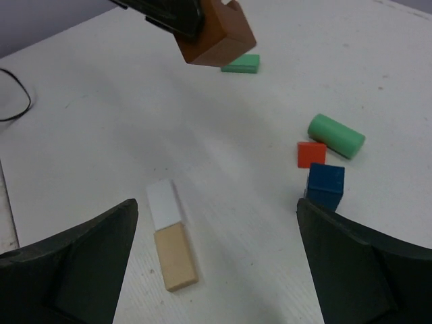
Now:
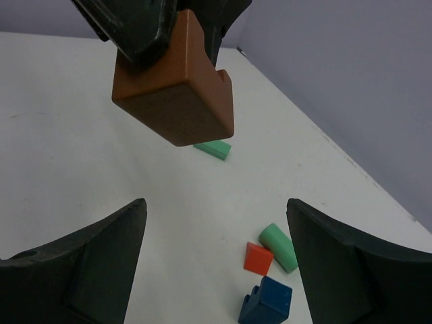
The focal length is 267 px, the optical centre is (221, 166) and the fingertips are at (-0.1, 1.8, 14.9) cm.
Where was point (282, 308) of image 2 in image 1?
[334, 187]
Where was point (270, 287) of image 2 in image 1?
[319, 172]
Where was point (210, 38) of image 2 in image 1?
out of view
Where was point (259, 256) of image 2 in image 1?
[311, 150]
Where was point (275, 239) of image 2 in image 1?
[324, 128]
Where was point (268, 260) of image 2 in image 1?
[321, 152]
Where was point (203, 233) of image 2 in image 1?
[249, 147]
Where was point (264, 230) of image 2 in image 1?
[312, 123]
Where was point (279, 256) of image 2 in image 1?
[333, 144]
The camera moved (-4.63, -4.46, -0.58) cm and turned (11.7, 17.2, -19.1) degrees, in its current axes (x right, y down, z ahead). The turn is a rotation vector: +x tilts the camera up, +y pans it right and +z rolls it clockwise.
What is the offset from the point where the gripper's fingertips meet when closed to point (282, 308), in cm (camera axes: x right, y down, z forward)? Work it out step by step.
In image 1: (334, 187)
Lens distortion: small
With the camera's turn undone = (334, 187) rotated by (-11.7, -17.2, 19.1) degrees = (231, 262)
Shift in x = 231 - 282 = -51 px
Pixels from centre = 231 - 221 = 10 px
Depth = (focal length · move right - pixels from centre · move ahead) / shift = (267 · (-4.63) - 10 · (-0.58)) / (-51) = (-1236.21 - (-5.8)) / (-51) = -1230.41 / (-51) = 24.1 cm
Right of the camera ≈ 5.6 cm
Down from the camera ≈ 13.0 cm
Offset = (right, down, depth) - fingertips = (5.6, 13.0, 24.1) - (-0.1, 1.8, 14.9) = (5.7, 11.2, 9.2) cm
Between the fingers? no
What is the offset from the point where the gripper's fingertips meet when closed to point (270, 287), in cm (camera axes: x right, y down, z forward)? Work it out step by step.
In image 1: (319, 172)
Lens distortion: small
With the camera's turn undone = (319, 172) rotated by (-11.7, -17.2, 19.1) degrees = (222, 243)
Shift in x = 222 - 270 = -48 px
Pixels from centre = 222 - 221 = 1 px
Depth = (focal length · move right - pixels from centre · move ahead) / shift = (267 · (-4.63) - 1 · (-0.58)) / (-48) = (-1236.21 - (-0.58)) / (-48) = -1235.63 / (-48) = 25.7 cm
Right of the camera ≈ 4.8 cm
Down from the camera ≈ 11.9 cm
Offset = (right, down, depth) - fingertips = (4.8, 11.9, 25.7) - (-0.1, 1.8, 14.9) = (4.9, 10.1, 10.8) cm
Between the fingers? no
